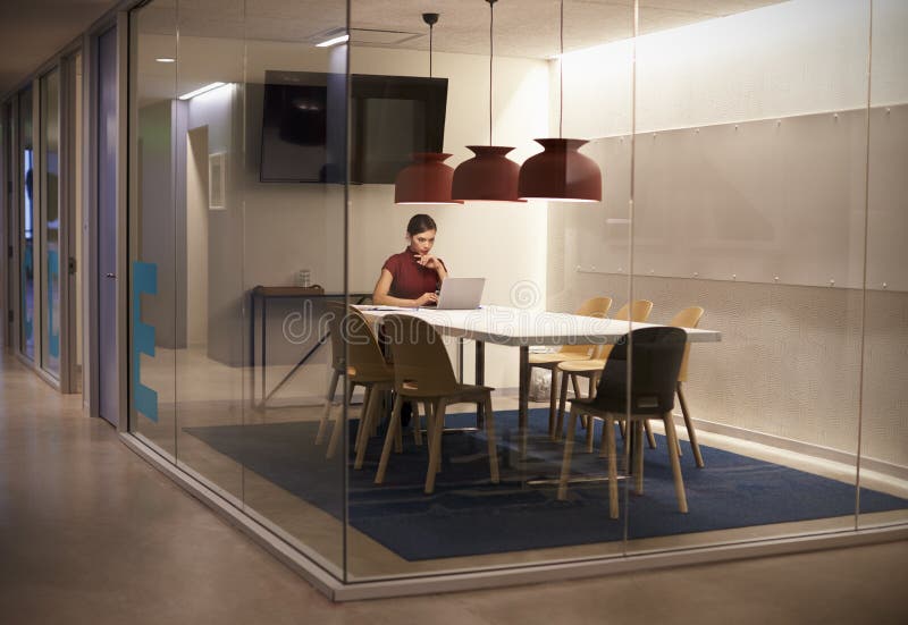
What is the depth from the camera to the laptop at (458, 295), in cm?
451.2
